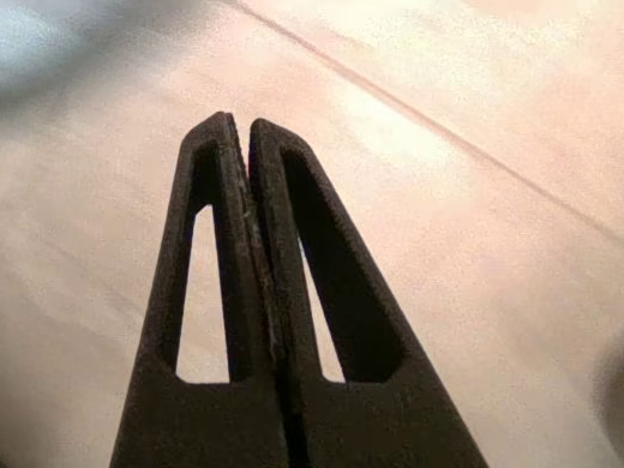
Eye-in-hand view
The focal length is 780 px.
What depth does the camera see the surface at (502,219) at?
The camera is 64 centimeters from the surface at (502,219).
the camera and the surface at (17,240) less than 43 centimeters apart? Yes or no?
No
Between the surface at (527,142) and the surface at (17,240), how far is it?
About 40 centimeters apart.
